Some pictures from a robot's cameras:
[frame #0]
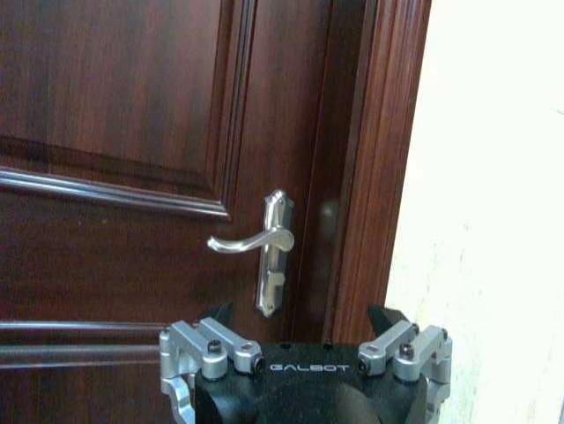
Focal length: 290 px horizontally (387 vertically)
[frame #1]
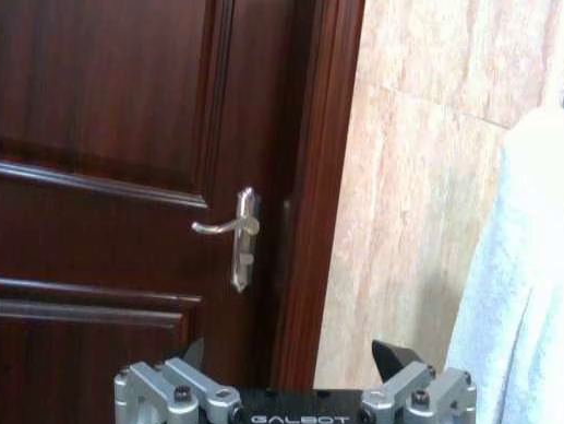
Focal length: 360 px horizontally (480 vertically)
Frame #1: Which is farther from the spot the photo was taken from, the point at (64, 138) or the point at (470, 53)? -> the point at (470, 53)
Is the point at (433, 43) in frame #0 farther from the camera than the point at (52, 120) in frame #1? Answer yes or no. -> no
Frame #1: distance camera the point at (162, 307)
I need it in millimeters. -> 614 millimetres
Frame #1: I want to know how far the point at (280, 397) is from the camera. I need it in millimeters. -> 135 millimetres
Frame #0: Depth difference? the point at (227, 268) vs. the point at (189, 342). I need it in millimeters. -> 280 millimetres
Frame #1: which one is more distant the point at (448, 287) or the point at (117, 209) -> the point at (448, 287)
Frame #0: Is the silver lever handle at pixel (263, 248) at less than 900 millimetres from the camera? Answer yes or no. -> yes
